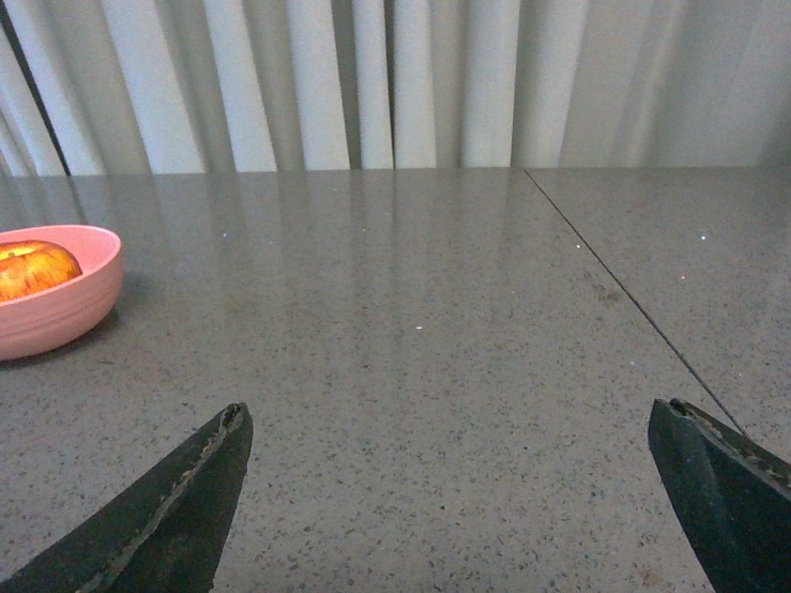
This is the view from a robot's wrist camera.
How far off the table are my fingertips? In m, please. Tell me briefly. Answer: The tips are 0.125 metres up.
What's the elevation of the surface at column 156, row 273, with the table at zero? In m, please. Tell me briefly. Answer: It's 0.000 metres up.
